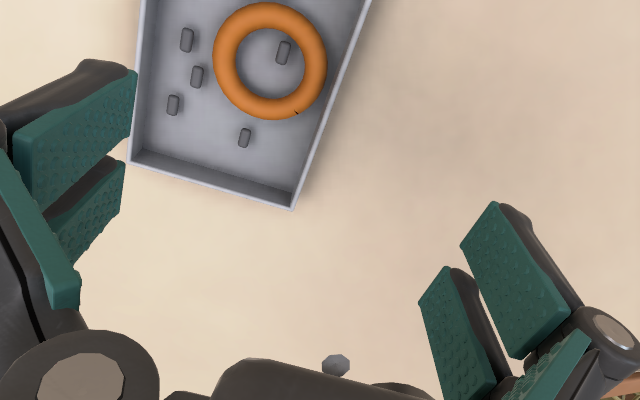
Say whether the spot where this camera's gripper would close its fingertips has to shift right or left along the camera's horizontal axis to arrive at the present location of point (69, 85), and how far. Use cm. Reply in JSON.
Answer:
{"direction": "left", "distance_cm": 5.0}

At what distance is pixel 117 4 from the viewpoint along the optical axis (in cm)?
20.8

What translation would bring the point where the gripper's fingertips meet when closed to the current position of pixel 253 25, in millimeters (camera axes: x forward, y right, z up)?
(63, -26, 86)

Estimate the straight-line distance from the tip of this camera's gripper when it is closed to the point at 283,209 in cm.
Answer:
13.9

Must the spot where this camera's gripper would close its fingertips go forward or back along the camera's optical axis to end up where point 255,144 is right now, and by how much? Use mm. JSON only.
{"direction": "forward", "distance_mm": 109}

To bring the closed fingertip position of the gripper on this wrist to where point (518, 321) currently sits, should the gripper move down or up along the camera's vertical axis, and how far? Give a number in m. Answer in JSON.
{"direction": "down", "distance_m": 0.029}

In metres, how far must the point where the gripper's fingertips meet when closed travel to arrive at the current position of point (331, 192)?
0.130

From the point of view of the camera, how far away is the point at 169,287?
12.44 inches

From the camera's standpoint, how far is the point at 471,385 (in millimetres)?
115

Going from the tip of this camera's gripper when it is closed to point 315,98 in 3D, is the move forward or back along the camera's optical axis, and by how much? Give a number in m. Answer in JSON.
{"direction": "forward", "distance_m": 0.083}

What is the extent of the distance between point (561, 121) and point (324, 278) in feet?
0.604

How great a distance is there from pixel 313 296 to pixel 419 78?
17.9 centimetres

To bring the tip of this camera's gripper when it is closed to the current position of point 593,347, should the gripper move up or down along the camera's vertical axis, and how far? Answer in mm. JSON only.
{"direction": "down", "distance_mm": 30}

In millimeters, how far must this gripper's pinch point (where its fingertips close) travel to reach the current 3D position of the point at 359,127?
117

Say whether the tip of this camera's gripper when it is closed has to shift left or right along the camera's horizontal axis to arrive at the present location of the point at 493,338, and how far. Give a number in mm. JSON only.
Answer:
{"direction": "right", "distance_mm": 59}

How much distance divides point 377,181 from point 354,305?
0.113 meters

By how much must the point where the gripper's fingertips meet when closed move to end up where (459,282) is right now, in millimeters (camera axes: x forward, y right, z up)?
(5, 54, -26)

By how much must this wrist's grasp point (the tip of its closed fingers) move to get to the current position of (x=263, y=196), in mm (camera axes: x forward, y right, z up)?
(112, -28, 4)

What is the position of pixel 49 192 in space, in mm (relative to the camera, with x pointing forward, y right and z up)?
(88, -58, 2)

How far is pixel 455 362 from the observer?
0.124m
